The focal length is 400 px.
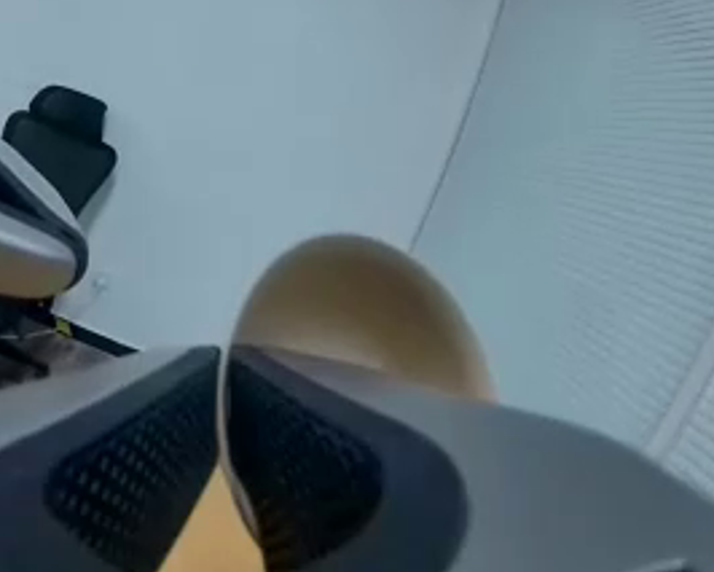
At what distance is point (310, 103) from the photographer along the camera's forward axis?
57.52 inches

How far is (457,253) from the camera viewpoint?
1.349 m

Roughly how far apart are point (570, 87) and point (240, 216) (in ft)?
3.985

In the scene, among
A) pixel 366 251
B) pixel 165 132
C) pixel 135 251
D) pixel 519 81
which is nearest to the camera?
pixel 366 251

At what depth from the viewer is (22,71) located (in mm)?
1097

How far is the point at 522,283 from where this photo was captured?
1.087 m

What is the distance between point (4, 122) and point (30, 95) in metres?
0.179

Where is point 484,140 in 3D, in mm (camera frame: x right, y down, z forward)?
(447, -460, 1341)

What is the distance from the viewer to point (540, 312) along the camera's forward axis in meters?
1.009

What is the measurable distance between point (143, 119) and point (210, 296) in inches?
31.26

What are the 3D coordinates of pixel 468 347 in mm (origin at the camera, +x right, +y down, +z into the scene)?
(45, 26, 177)

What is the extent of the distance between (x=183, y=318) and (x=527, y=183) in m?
1.386

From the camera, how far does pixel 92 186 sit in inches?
49.37

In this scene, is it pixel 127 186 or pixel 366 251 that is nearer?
pixel 366 251

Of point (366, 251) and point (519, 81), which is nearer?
point (366, 251)

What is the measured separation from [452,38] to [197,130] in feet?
3.727

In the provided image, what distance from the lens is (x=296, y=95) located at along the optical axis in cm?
143.8

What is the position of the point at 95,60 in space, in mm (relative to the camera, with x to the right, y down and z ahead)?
(-1008, -854, 1179)

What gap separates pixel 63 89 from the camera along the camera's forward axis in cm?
114.9

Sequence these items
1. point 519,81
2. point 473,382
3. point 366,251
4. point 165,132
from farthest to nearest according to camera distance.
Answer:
point 165,132
point 519,81
point 473,382
point 366,251

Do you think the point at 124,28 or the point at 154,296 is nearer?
the point at 124,28

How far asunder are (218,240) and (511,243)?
41.65 inches

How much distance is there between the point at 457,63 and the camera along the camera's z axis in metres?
1.528
